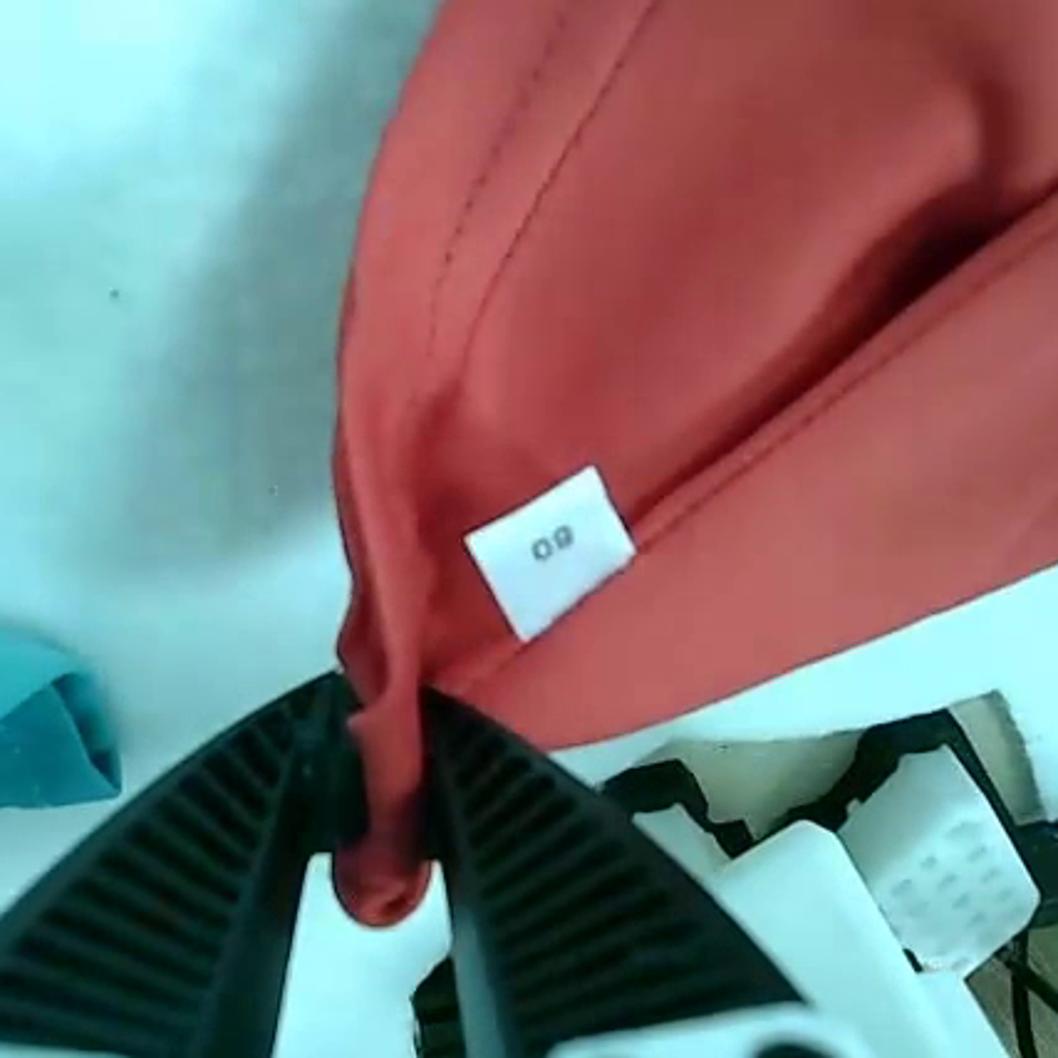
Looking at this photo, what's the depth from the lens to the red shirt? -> 14.0 centimeters or so.
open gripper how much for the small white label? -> Around 2.0 centimeters across.
